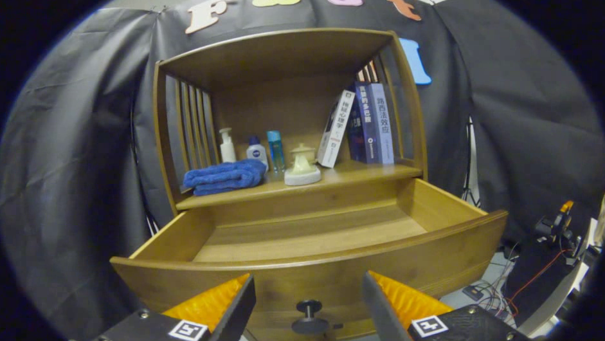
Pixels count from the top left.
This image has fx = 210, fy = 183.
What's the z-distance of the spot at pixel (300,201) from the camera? approx. 0.512 m
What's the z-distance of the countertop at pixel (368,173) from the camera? approx. 0.454 m
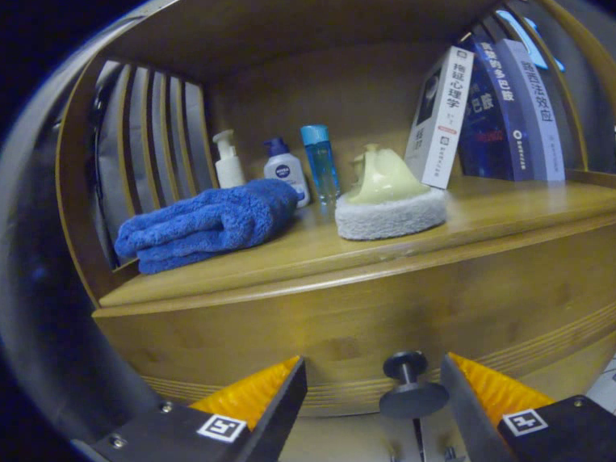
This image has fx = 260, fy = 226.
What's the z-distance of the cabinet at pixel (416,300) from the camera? approx. 0.122 m
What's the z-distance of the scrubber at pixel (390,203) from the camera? approx. 0.151 m
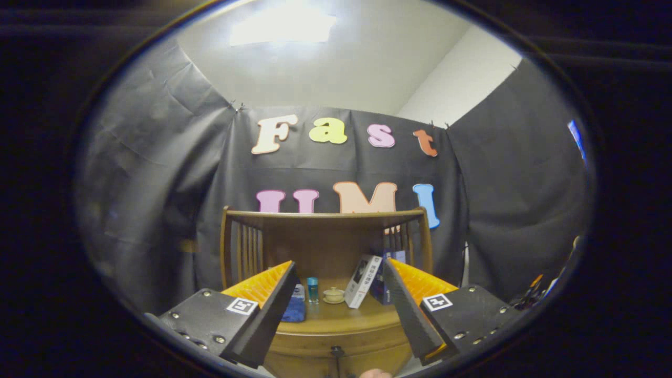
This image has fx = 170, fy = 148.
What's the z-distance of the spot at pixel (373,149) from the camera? approx. 1.103 m
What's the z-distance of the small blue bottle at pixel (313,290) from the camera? approx. 0.568 m
